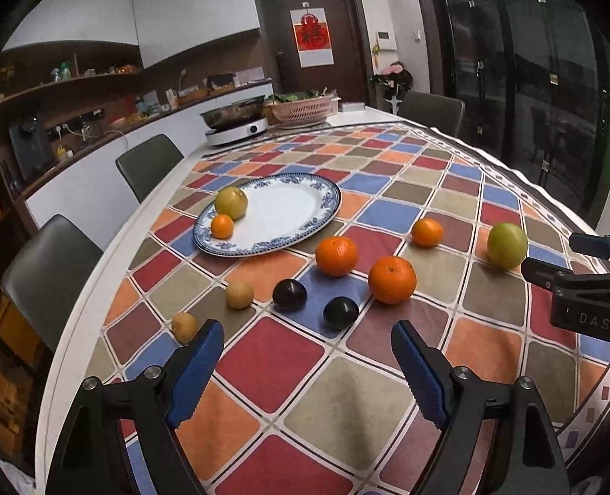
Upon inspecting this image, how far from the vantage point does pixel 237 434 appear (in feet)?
0.424

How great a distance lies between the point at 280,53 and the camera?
5.947ft

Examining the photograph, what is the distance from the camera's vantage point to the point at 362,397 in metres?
0.140

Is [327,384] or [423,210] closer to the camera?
[327,384]

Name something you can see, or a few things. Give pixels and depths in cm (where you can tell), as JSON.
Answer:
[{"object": "yellow-green pear", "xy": [231, 202], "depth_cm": 32.4}, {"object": "pan", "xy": [236, 123], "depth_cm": 78.2}, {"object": "large green fruit", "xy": [507, 246], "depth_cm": 17.6}, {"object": "small orange", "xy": [222, 226], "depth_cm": 30.1}, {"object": "round table", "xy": [90, 305]}, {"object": "blue-rimmed white plate", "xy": [294, 209], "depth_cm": 34.1}]

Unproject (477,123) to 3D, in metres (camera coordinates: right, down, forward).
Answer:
(1.248, -0.922, 1.305)

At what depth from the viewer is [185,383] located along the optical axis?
70 millimetres

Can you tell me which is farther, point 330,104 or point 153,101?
point 153,101

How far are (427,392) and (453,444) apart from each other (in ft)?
0.099

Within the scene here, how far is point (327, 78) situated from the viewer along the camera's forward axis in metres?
2.011

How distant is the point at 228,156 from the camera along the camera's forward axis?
67.0cm

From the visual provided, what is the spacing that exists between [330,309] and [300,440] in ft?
0.326

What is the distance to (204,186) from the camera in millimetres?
510

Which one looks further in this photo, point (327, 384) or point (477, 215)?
point (477, 215)

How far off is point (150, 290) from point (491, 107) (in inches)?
76.39

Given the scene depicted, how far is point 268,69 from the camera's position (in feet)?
5.769

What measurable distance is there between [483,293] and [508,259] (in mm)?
44

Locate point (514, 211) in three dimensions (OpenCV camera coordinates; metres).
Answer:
(0.313, -0.059, 0.268)
